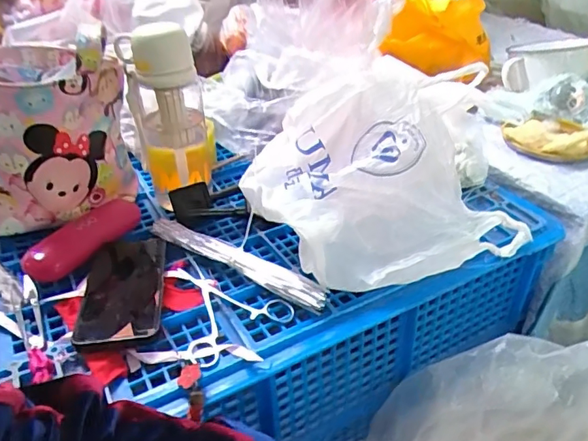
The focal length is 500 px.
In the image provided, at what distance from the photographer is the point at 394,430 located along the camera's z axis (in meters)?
0.535

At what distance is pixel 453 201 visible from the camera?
52.0cm

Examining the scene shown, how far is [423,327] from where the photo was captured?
576 millimetres

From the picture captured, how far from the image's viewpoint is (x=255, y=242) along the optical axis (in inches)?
24.75

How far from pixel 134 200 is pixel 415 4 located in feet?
1.924

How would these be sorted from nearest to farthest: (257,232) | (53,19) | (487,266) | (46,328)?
(46,328) → (487,266) → (257,232) → (53,19)

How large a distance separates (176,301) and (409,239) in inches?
10.13

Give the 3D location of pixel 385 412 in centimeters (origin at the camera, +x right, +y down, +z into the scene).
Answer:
(10.0, 20.9, 54.7)

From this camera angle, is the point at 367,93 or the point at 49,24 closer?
the point at 367,93

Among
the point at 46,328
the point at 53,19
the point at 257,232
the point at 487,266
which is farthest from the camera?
the point at 53,19

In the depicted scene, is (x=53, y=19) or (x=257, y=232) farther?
(x=53, y=19)

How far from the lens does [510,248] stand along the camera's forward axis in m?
0.576

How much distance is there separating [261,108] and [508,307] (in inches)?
16.45

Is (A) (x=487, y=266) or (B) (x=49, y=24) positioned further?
(B) (x=49, y=24)

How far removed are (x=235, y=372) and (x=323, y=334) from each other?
0.091 m

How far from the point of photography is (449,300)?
1.894ft

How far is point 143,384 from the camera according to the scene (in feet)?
1.476

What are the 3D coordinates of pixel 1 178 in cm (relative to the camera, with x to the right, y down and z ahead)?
(-33.0, -4.8, 56.7)

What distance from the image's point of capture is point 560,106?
2.714ft

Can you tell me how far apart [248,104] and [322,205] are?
207 millimetres

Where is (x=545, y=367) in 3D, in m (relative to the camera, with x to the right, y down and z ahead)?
(0.255, 0.149, 0.509)

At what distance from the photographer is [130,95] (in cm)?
63.2

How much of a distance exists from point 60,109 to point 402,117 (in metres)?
0.367
